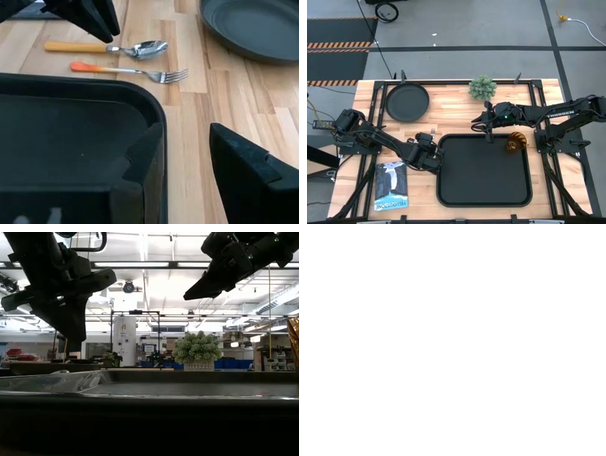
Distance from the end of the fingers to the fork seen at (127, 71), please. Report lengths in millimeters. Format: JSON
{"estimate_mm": 267}
